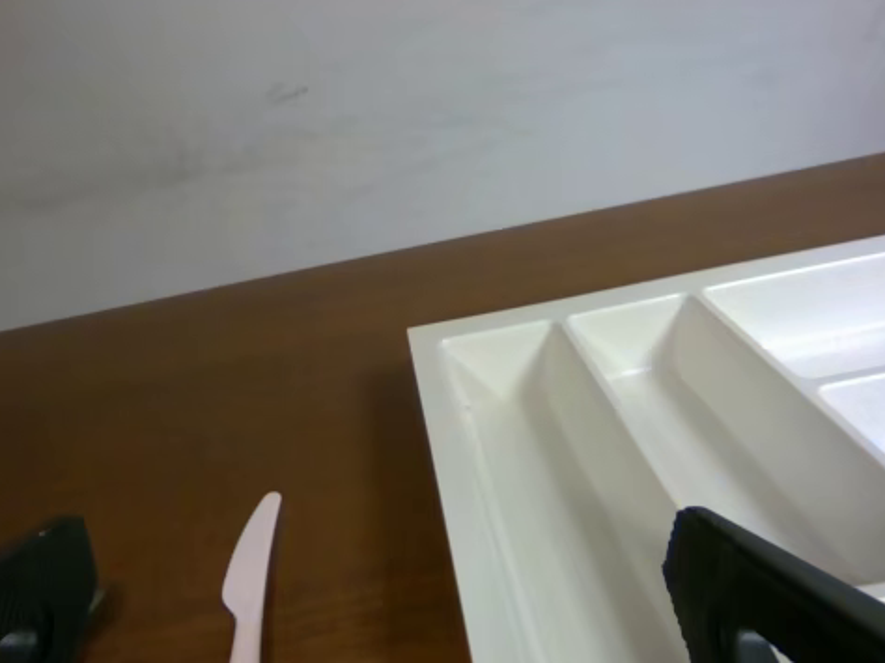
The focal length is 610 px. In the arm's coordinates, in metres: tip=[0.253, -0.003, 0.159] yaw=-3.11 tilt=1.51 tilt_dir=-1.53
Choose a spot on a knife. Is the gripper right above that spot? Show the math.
Knife: pixel (243, 591)
Where the gripper would land: below the picture
Error right in the picture ≈ -0.101 m
Error up in the picture ≈ 0.129 m
Picture right, in the arm's axes = (cos(yaw), sin(yaw)) = (cos(-3.11), sin(-3.11)) = (-1.000, -0.032)
Picture up, in the arm's axes = (-sin(yaw), cos(yaw)) = (0.032, -1.000)
Move = error right * picture right + error up * picture up = -0.101 * (-1.000, -0.032) + 0.129 * (0.032, -1.000) = (0.105, -0.126) m
New position = tip + move = (0.253, -0.003) + (0.105, -0.126) = (0.358, -0.129) m
Distance to move = sqrt(0.105^2 + (-0.126)^2) = 0.164 m
Lined up (within 0.02 m)? 0.164 >= 0.02, so no
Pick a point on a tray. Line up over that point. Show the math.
Tray: pixel (753, 389)
Where the gripper would land: below the picture
Error right in the picture ≈ 0.170 m
Error up in the picture ≈ 0.190 m
Picture right, in the arm's axes = (cos(yaw), sin(yaw)) = (cos(-3.11), sin(-3.11)) = (-1.000, -0.032)
Picture up, in the arm's axes = (-sin(yaw), cos(yaw)) = (0.032, -1.000)
Move = error right * picture right + error up * picture up = 0.170 * (-1.000, -0.032) + 0.190 * (0.032, -1.000) = (-0.164, -0.195) m
New position = tip + move = (0.253, -0.003) + (-0.164, -0.195) = (0.089, -0.198) m
Distance to move = sqrt((-0.164)^2 + (-0.195)^2) = 0.255 m
Lined up before the move (within 0.02 m)? 0.255 >= 0.02, so no
